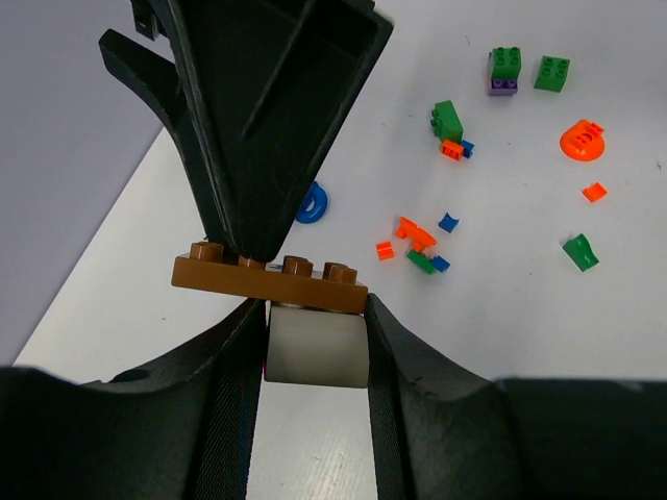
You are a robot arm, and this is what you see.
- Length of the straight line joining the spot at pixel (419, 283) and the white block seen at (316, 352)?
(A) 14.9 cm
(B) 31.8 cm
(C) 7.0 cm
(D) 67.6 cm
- (B) 31.8 cm
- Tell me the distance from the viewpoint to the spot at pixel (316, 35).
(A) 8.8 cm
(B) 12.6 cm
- (B) 12.6 cm
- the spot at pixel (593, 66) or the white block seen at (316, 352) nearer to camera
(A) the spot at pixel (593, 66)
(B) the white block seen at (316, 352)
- (B) the white block seen at (316, 352)
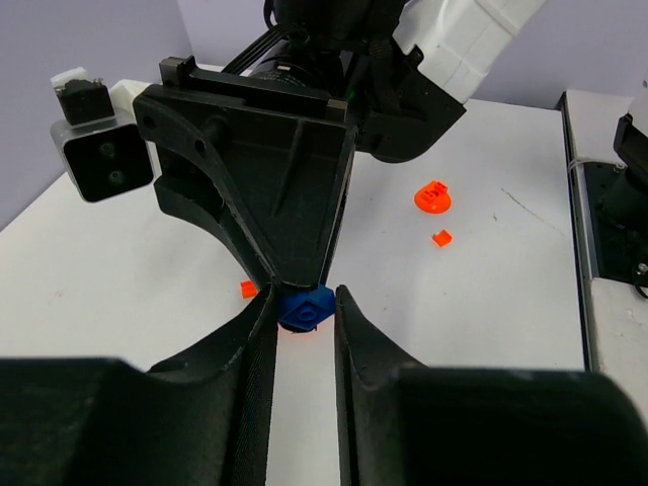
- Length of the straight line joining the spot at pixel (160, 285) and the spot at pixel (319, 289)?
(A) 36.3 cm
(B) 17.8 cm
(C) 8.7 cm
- (A) 36.3 cm
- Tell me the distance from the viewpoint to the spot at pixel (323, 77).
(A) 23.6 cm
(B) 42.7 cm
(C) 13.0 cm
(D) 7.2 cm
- (A) 23.6 cm
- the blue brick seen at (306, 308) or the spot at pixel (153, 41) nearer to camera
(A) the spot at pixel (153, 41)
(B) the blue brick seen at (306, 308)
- (B) the blue brick seen at (306, 308)
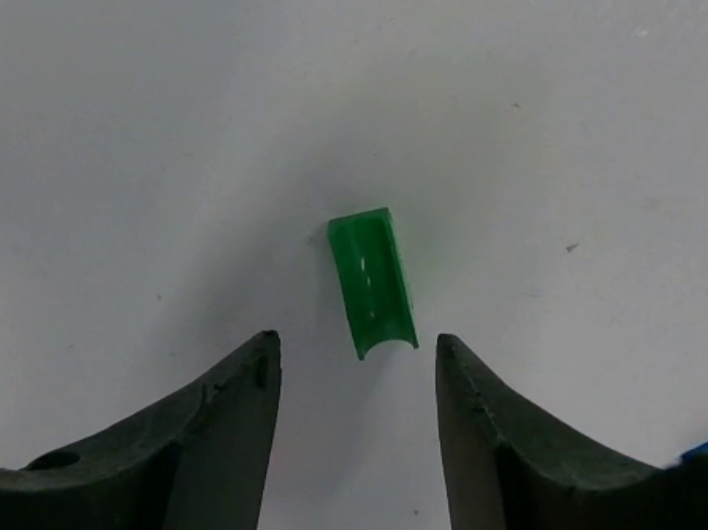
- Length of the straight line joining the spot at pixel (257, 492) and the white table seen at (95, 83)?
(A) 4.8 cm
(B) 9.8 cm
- (B) 9.8 cm
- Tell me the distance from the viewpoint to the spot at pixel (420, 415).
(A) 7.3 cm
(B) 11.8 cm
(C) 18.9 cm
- (C) 18.9 cm
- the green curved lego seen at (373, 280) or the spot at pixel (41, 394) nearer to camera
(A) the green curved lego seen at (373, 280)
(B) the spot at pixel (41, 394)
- (A) the green curved lego seen at (373, 280)
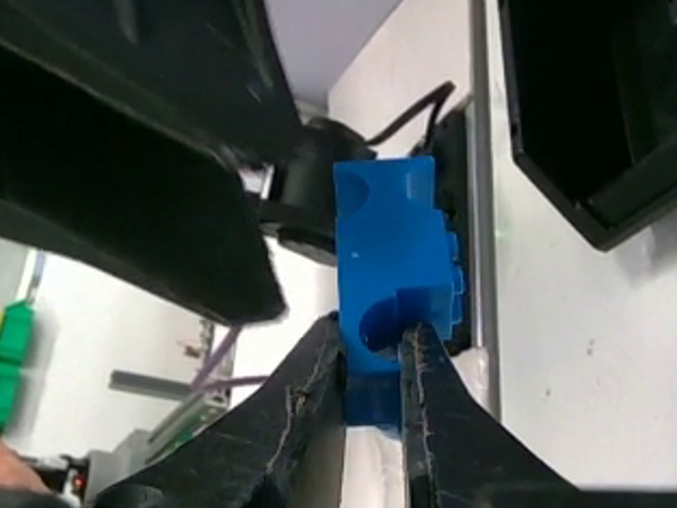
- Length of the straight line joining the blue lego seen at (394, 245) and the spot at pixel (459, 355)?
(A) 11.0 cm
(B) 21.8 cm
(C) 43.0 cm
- (C) 43.0 cm
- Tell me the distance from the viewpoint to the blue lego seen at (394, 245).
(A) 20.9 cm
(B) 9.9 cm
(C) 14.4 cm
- (C) 14.4 cm
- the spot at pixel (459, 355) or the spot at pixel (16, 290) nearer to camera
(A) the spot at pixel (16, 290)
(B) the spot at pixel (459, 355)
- (B) the spot at pixel (459, 355)
